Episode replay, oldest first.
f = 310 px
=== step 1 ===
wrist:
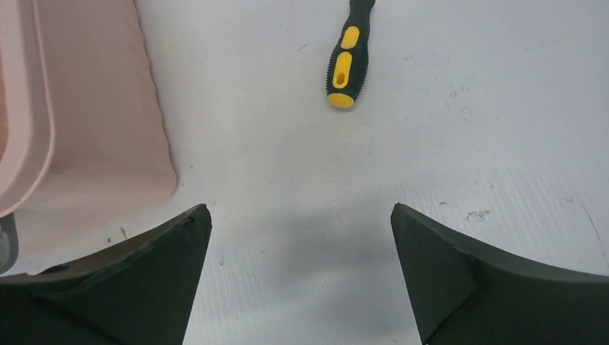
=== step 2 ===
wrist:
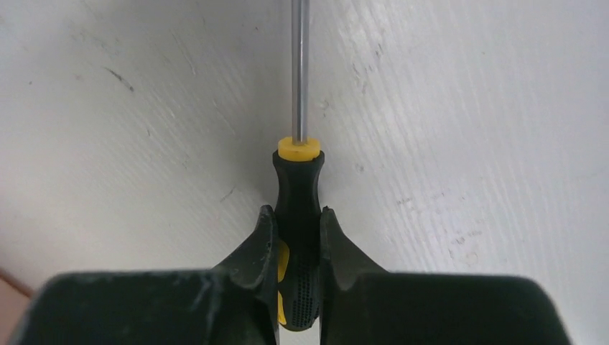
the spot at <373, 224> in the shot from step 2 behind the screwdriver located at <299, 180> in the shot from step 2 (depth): 4.2 centimeters
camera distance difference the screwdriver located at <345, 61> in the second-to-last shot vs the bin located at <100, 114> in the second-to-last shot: 3.8 centimeters
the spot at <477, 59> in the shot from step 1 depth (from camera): 23.9 centimeters
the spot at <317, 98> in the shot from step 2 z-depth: 13.2 centimeters
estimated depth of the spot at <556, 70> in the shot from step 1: 22.5 centimeters
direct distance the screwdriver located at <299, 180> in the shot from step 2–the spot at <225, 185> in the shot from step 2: 4.5 centimeters
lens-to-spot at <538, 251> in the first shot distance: 20.8 centimeters
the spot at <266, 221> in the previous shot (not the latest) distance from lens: 25.1 centimeters
